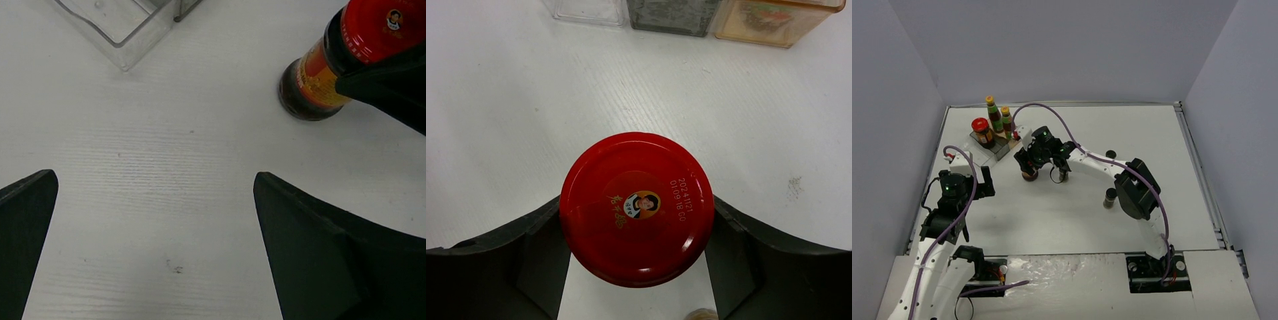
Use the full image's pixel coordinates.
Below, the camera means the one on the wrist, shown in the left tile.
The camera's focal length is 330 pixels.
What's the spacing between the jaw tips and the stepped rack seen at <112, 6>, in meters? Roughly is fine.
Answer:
Around 0.27 m.
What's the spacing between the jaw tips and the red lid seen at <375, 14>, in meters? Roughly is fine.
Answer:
Around 0.18 m.
